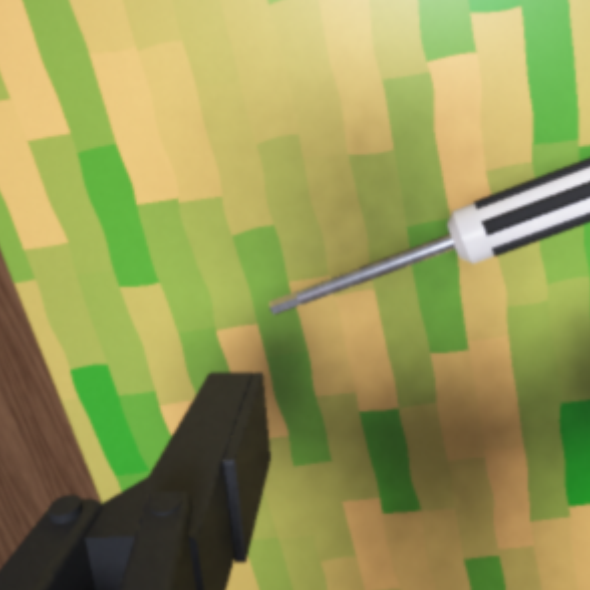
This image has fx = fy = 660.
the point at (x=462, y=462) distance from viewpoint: 24.9 centimeters
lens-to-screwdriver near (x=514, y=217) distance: 18.7 centimeters
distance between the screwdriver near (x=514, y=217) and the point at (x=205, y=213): 9.9 centimeters
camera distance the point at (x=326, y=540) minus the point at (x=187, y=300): 3.7 centimeters
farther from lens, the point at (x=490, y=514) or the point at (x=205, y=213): the point at (x=490, y=514)
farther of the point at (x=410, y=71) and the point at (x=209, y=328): the point at (x=209, y=328)
